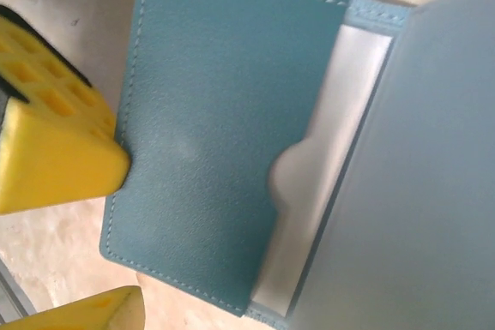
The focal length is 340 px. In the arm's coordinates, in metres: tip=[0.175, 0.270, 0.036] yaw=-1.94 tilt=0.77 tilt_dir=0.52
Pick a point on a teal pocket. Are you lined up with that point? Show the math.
Teal pocket: at (222, 129)
Spot straight below the gripper: (278, 279)
Error right in the picture ≈ -0.006 m
Error up in the picture ≈ 0.049 m
Picture right, in the arm's axes = (cos(yaw), sin(yaw)) = (cos(-1.94), sin(-1.94)) = (-0.361, -0.933)
Picture up, in the arm's axes = (-sin(yaw), cos(yaw)) = (0.933, -0.361)
Move = error right * picture right + error up * picture up = -0.006 * (-0.361, -0.933) + 0.049 * (0.933, -0.361) = (0.048, -0.012) m
Target = tip + move = (0.175, 0.270) + (0.048, -0.012) = (0.223, 0.258) m
Length of the move = sqrt(0.048^2 + (-0.012)^2) = 0.049 m
Lined up (within 0.02 m)? 0.049 >= 0.02, so no
